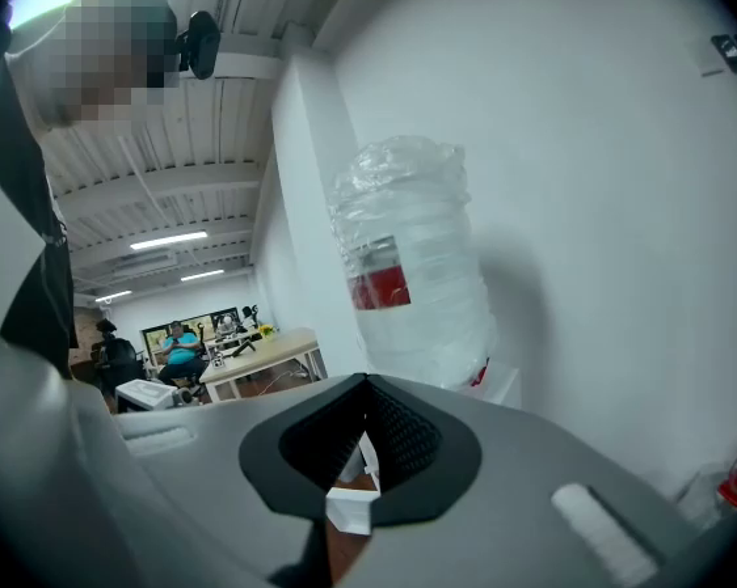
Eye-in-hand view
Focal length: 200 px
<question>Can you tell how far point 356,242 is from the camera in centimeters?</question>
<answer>29.6</answer>
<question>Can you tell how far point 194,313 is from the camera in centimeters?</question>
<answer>363.1</answer>
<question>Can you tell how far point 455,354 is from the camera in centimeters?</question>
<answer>28.1</answer>
